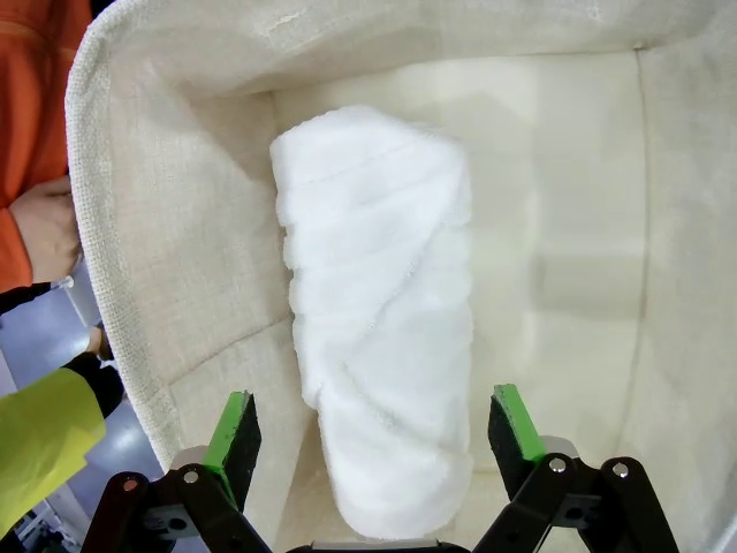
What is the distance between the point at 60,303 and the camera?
155.2cm

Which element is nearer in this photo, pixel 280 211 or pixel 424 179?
pixel 424 179

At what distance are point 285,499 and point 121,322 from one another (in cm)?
13.5

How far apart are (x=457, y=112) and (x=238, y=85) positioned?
0.106 m

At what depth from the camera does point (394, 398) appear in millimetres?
178

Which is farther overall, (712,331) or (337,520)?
(337,520)

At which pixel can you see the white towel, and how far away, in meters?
(380, 312), 0.168 meters

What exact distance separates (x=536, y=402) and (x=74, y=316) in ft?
6.355

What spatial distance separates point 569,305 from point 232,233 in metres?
0.176

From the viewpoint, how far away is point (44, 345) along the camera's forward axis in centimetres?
170.5

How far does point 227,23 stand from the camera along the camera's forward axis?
11.1cm

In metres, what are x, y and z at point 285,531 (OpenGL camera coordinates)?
(-0.046, -0.139, -0.202)

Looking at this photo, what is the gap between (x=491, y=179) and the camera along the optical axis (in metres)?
0.201

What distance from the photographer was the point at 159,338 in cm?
14.0

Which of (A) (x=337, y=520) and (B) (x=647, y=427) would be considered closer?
(B) (x=647, y=427)

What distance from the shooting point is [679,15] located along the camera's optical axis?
0.333 ft

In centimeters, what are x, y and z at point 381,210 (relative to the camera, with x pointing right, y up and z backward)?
(0.5, 2.7, -15.2)

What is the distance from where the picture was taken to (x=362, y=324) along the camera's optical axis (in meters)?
0.170
